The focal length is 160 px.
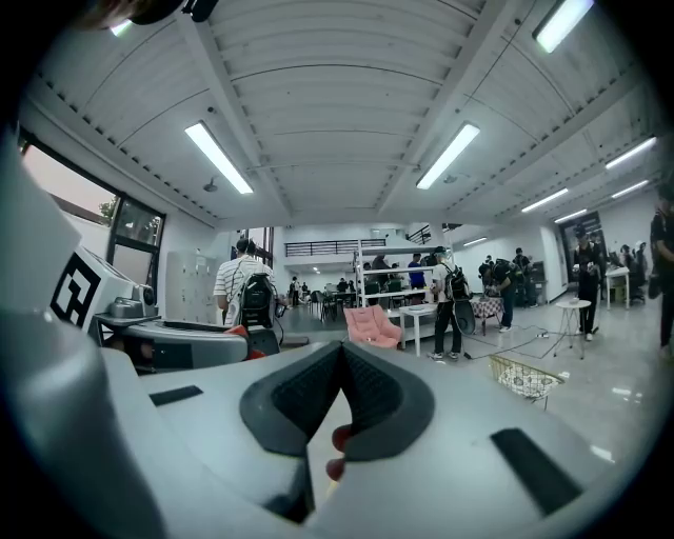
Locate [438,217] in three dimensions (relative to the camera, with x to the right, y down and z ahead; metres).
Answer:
(2.460, -1.199, 3.532)

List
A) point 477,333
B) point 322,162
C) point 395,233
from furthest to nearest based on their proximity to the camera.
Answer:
point 395,233, point 477,333, point 322,162

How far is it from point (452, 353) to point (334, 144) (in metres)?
3.263

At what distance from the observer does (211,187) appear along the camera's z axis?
5.444 ft

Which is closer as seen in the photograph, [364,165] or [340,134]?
[340,134]

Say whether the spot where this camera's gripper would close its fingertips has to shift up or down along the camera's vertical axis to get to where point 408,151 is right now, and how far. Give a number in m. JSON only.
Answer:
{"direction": "up", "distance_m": 1.567}

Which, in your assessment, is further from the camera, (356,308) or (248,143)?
(356,308)

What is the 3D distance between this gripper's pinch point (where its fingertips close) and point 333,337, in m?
3.453

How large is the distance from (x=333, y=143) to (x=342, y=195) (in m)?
1.276

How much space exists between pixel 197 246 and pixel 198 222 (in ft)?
1.823

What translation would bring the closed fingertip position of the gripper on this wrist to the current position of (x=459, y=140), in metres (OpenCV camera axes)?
(1.218, -1.320, 1.028)

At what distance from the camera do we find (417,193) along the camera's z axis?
2864 millimetres

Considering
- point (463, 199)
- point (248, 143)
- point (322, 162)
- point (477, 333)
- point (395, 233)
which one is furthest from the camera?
point (395, 233)

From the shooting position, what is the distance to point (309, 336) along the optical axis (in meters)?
3.231

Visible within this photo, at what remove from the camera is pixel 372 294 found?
277.6 cm

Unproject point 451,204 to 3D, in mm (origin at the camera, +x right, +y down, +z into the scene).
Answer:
(2684, -1465, 3264)

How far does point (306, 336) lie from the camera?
3180 mm

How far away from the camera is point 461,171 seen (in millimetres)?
2063

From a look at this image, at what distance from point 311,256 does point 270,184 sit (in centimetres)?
333.3

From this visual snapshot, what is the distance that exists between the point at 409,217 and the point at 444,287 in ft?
7.285

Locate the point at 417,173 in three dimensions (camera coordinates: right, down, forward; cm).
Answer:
(127.1, -151.7, 225.8)

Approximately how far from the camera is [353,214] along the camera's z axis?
353.2 cm

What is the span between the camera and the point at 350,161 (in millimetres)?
2002

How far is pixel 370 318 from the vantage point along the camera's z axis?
240.4cm

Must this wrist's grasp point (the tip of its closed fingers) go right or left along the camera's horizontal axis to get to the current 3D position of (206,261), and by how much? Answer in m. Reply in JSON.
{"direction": "left", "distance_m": 2.583}

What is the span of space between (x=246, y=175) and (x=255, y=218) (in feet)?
4.908

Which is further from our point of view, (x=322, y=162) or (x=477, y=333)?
(x=477, y=333)
